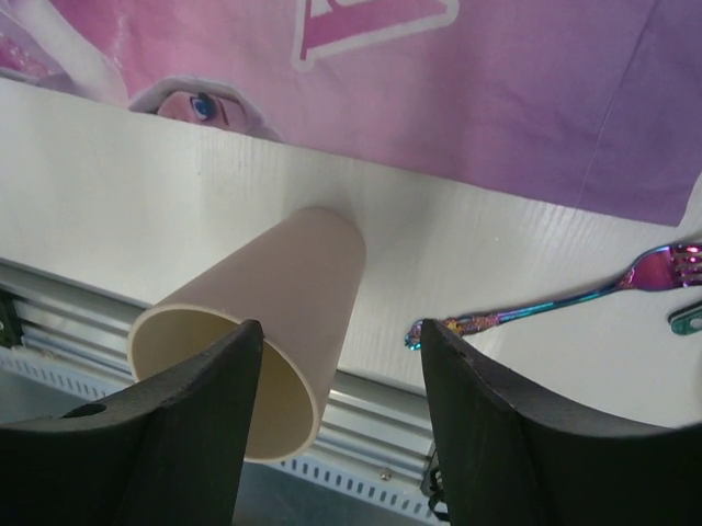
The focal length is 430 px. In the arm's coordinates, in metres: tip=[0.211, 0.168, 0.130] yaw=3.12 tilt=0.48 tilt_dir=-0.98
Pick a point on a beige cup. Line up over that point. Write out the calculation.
Beige cup: pixel (293, 279)
Spot straight below the gripper: (400, 210)
Gap right in the image ~ -0.032 m
Gap up in the image ~ -0.006 m
Image right, in the arm's axes = (cos(yaw), sin(yaw)) = (cos(3.12), sin(3.12)) = (-1.000, 0.022)
Image up, in the arm's axes = (-sin(yaw), cos(yaw)) = (-0.022, -1.000)
Move = gap right * image right + gap up * image up = -0.032 * (-1.000, 0.022) + (-0.006) * (-0.022, -1.000) = (0.032, 0.005) m
Target = tip + move = (0.211, 0.168) + (0.032, 0.005) = (0.243, 0.173) m
Length of the move = sqrt(0.032**2 + 0.005**2) = 0.032 m
Lined up before the move (within 0.02 m)? 0.032 >= 0.02, so no
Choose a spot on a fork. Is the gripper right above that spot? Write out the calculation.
Fork: pixel (669, 267)
Spot straight below the gripper: (400, 210)
Gap right in the image ~ 0.143 m
Gap up in the image ~ -0.013 m
Image right, in the arm's axes = (cos(yaw), sin(yaw)) = (cos(3.12), sin(3.12)) = (-1.000, 0.022)
Image up, in the arm's axes = (-sin(yaw), cos(yaw)) = (-0.022, -1.000)
Move = gap right * image right + gap up * image up = 0.143 * (-1.000, 0.022) + (-0.013) * (-0.022, -1.000) = (-0.143, 0.016) m
Target = tip + move = (0.211, 0.168) + (-0.143, 0.016) = (0.068, 0.184) m
Length of the move = sqrt((-0.143)**2 + 0.016**2) = 0.144 m
Lined up (within 0.02 m)? 0.144 >= 0.02, so no
